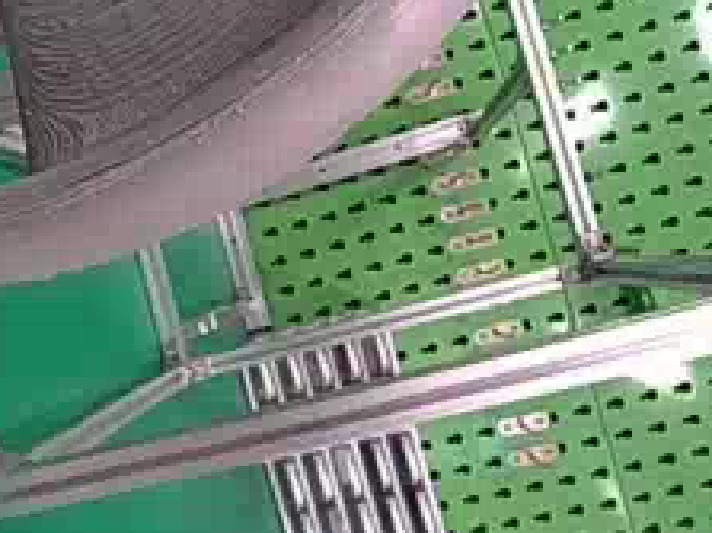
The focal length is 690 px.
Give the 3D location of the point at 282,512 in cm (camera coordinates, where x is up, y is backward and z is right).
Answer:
(-35.7, -99.9, -10.9)

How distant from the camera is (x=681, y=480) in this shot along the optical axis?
44.90 inches

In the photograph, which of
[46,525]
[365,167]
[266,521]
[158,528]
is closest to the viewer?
[46,525]

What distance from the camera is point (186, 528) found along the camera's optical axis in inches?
25.26

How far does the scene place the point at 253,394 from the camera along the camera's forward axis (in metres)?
1.00

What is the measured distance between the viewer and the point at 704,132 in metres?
1.13

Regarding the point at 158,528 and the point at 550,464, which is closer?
the point at 158,528

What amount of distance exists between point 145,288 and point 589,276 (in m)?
0.43

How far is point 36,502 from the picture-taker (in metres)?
0.32

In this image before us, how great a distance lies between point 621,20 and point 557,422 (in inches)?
25.01

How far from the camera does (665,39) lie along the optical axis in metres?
1.13

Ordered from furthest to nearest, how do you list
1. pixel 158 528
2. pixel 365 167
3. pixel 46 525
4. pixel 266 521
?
pixel 365 167, pixel 266 521, pixel 158 528, pixel 46 525

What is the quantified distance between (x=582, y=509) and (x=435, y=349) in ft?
1.10

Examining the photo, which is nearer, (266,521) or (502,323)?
(266,521)

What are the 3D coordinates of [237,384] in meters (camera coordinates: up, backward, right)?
(-0.172, -0.994, -0.174)

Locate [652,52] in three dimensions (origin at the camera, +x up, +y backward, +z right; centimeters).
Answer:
(33.1, -113.0, 45.0)

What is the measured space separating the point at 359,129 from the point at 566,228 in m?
0.36

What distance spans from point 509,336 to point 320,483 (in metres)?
0.38

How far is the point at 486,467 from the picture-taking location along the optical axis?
45.09 inches

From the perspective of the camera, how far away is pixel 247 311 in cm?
110.8

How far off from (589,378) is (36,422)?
323 millimetres

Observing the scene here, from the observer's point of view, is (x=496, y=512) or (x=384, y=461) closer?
(x=384, y=461)

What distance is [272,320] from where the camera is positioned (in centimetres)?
115.0
